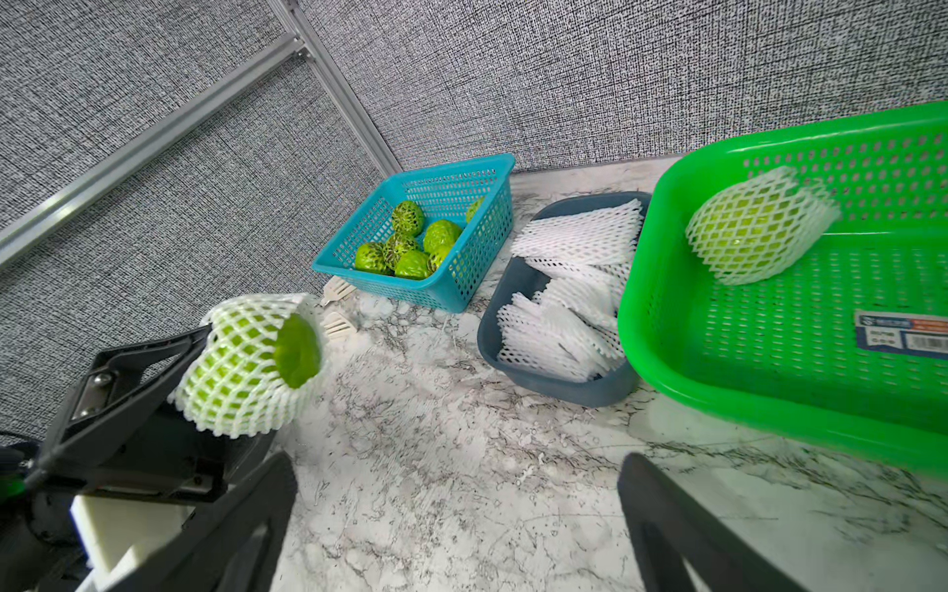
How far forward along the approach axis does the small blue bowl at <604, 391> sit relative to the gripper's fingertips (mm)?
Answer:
Approximately 157 mm.
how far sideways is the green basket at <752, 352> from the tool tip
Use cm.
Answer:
Something like 25.2 cm right.
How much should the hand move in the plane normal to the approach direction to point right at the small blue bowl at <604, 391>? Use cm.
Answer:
It's 12.1 cm right and 11.5 cm down in the gripper's frame.
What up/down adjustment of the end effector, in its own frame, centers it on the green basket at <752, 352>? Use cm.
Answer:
The up/down move of the end effector in its own frame that lines it up with the green basket at <752, 352> is 8.9 cm down.
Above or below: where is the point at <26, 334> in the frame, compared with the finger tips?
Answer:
In the frame, the point at <26, 334> is above the finger tips.
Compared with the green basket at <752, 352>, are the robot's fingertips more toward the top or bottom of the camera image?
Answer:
The robot's fingertips are closer to the bottom edge than the green basket at <752, 352>.
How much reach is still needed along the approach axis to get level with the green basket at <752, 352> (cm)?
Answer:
17.5 cm.
